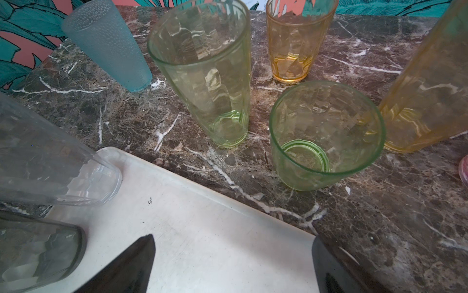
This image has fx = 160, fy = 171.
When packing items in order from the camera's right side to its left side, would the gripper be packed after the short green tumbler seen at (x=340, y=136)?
yes
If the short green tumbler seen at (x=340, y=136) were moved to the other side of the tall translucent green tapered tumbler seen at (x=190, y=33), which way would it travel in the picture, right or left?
left
